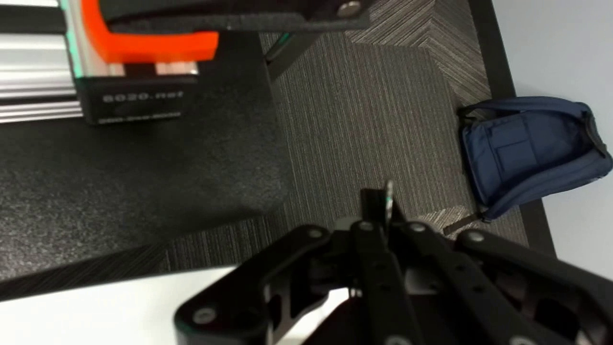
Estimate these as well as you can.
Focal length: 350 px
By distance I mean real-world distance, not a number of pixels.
Measured point to point, point column 46, row 230 and point column 112, row 143 are 3.9 cm apart.
Measured point to point, point column 68, row 23 and point column 143, row 210 are 7.0 cm apart.
Measured point to point, point column 464, row 119 and point column 367, row 95 are 41.8 cm apart.
Along the camera's viewing axis, point column 46, row 230 is 12.6 cm out.
Point column 273, row 166 has a depth from the camera of 17.2 cm.
Comparing how far point column 68, row 23 and point column 367, row 95 are from the camera, the farther is point column 367, row 95.
